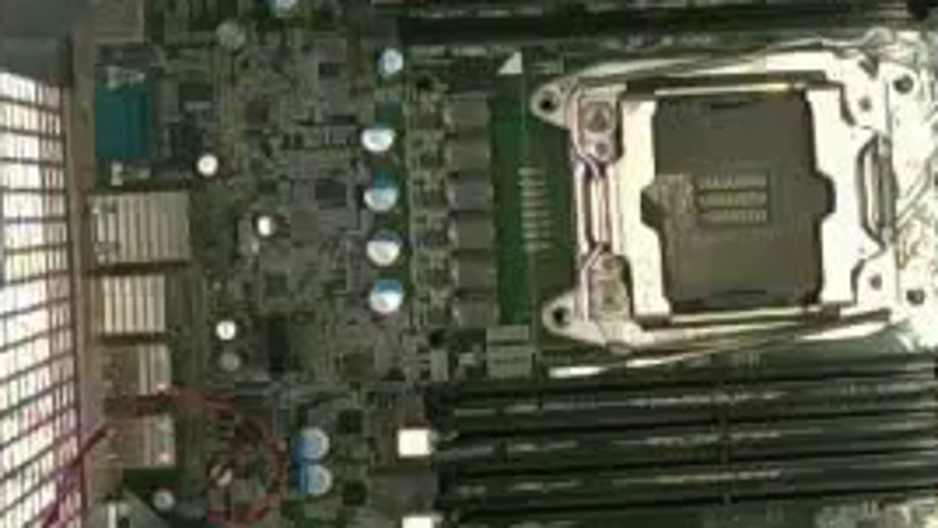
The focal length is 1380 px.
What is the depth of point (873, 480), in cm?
35.9
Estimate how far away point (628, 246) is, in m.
0.355
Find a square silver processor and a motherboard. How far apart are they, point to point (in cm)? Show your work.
Square silver processor: at (733, 176), depth ≈ 35.9 cm
Motherboard: at (600, 243), depth ≈ 35.6 cm
Gap across the image ≈ 3.9 cm
Depth gap = 35.9 − 35.6 = 0.3 cm
Straight-line distance = √(gap across the image² + depth gap²) = √(3.9² + 0.3²) = 3.9 cm
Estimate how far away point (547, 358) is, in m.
0.358
